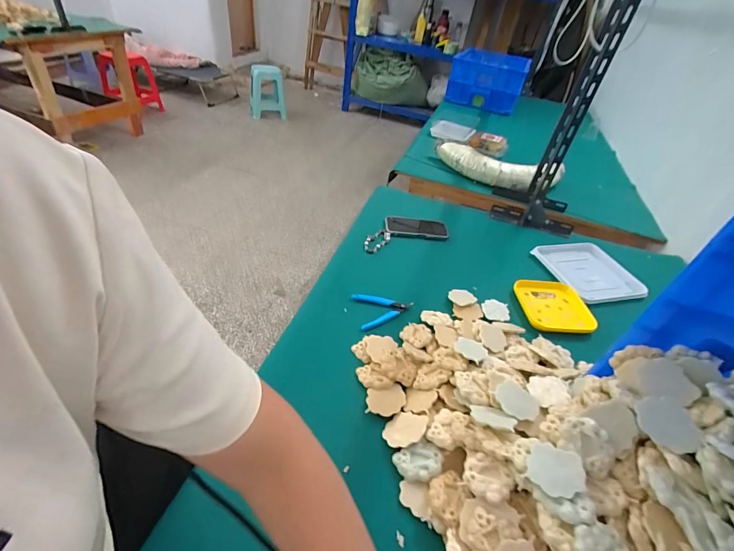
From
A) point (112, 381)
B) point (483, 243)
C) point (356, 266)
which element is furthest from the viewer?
point (483, 243)

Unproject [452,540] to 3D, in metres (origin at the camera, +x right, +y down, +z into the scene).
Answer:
(0.099, 0.307, 0.416)

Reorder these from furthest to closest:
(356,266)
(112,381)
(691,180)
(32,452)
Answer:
(691,180)
(356,266)
(112,381)
(32,452)

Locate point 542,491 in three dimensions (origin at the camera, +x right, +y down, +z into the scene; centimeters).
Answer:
(19.4, 24.0, 39.8)

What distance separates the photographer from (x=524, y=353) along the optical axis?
0.640 metres

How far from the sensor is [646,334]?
49.3 cm

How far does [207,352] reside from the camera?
0.233 meters

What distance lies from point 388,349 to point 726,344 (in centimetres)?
45.2

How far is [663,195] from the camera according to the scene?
148.1cm

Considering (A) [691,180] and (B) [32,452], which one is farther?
(A) [691,180]

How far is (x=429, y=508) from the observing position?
454 millimetres

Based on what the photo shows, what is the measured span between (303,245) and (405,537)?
1.764 meters

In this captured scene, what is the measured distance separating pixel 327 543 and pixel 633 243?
1192 mm

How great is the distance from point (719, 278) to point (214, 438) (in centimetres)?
55.6

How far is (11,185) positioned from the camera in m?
0.144

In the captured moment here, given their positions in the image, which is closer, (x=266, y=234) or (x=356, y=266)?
(x=356, y=266)

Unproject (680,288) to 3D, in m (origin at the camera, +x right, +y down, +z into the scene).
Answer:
(0.392, 0.016, 0.449)

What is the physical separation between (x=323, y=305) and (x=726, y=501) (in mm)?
607

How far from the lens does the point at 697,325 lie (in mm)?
457

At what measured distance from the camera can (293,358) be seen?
0.648 metres

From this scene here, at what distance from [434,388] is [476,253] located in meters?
0.459

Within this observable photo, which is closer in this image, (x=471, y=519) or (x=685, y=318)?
(x=471, y=519)

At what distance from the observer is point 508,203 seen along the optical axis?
1201mm
